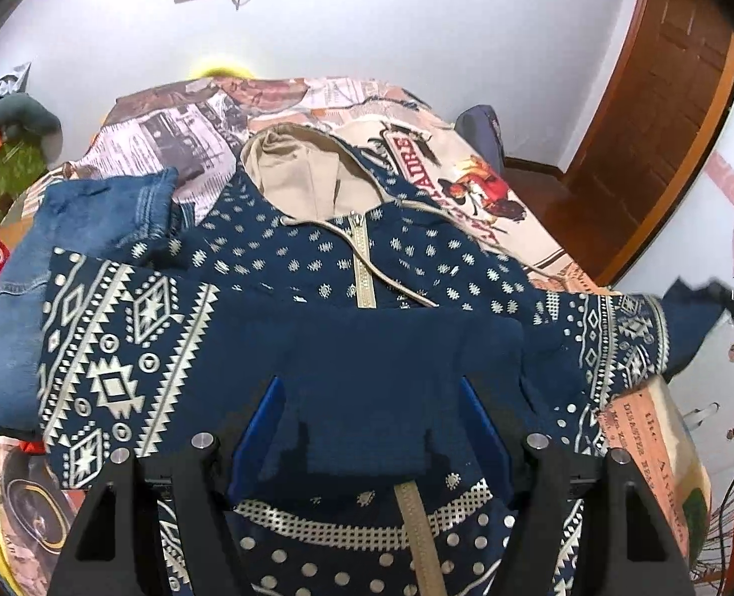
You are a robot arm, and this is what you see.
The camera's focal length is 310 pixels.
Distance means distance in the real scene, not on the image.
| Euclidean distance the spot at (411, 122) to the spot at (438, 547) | 58.7 cm. |
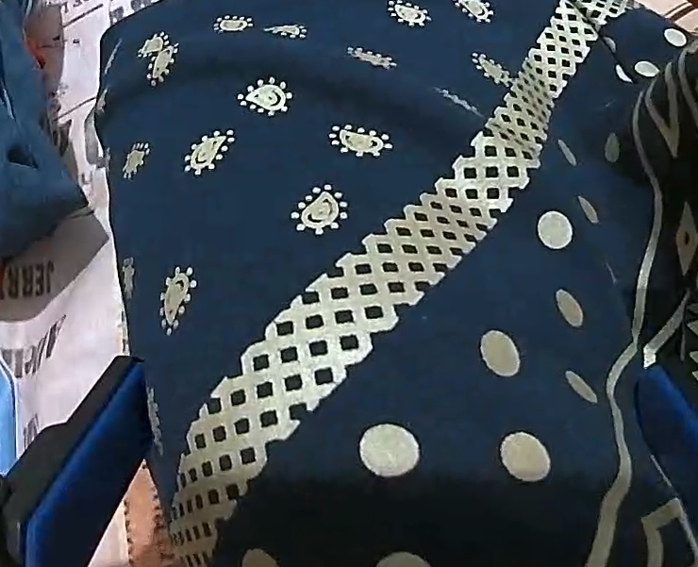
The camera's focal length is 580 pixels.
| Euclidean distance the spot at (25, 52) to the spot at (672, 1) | 46.0 cm. |
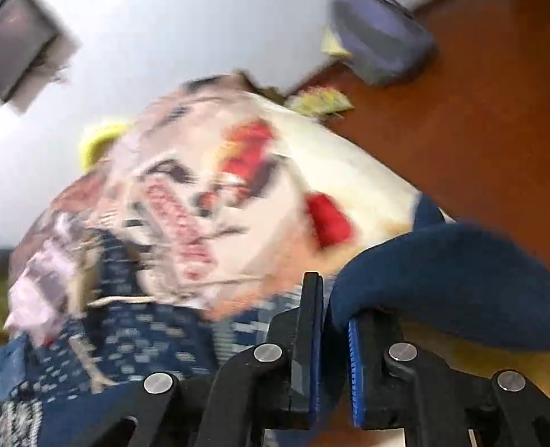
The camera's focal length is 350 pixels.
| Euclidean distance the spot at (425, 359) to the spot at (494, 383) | 1.8 cm. |
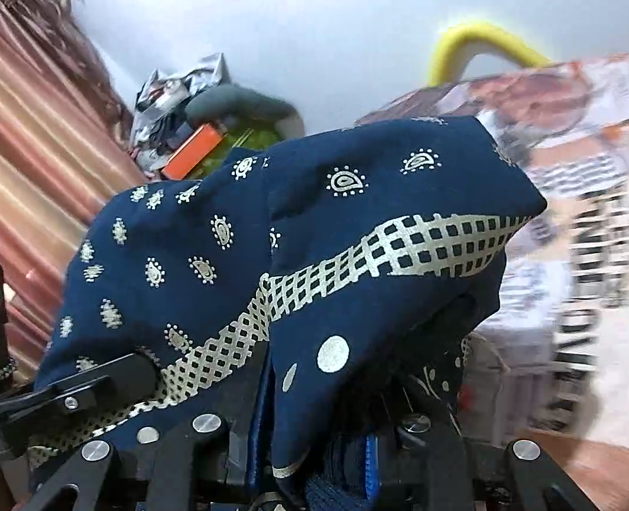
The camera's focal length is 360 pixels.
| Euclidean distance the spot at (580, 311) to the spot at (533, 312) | 4.8 cm. |
